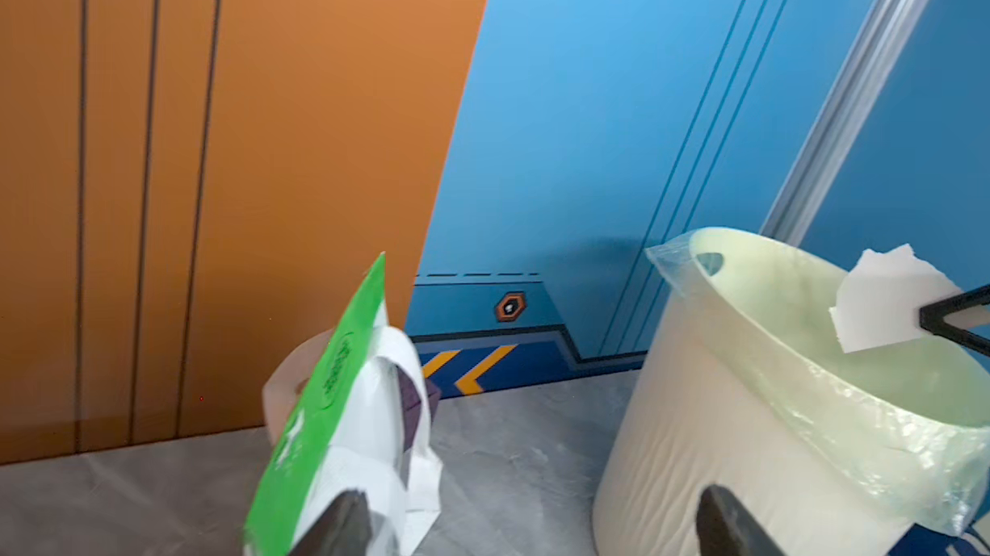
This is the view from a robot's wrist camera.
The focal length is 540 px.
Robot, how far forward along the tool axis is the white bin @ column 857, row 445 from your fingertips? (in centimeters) Approx. 18.7 centimeters.
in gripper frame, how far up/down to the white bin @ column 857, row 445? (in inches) Move the gripper 7.8 inches down.
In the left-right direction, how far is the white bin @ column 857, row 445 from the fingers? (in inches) About 8.2 inches to the right.
